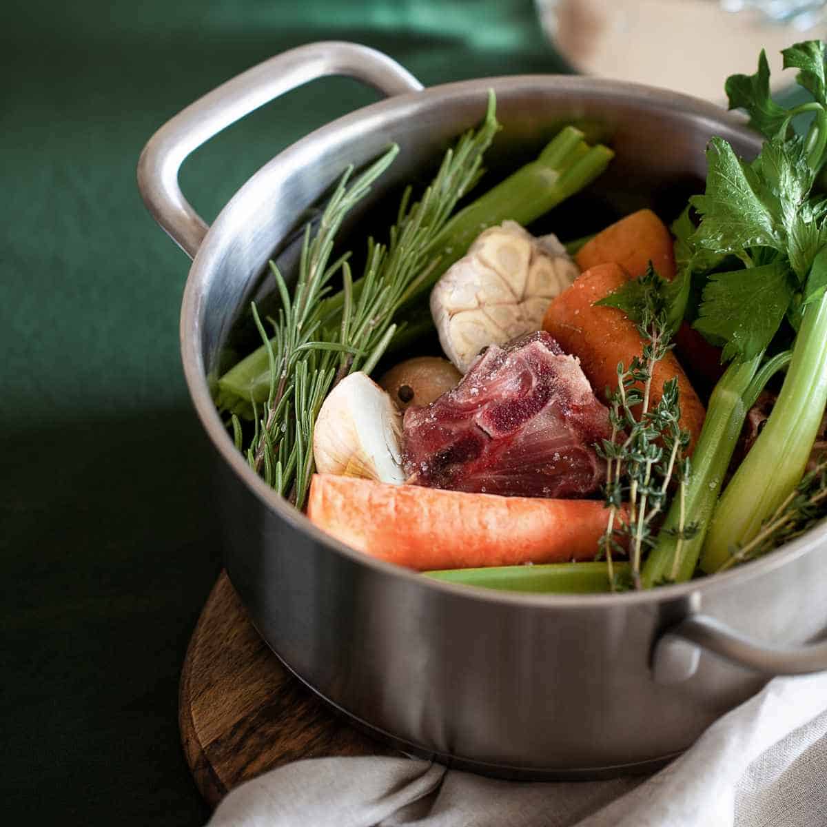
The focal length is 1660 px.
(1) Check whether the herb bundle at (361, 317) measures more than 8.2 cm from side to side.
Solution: No
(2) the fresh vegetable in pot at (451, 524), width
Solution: 2.4 cm
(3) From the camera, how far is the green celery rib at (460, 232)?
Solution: 64.1 cm
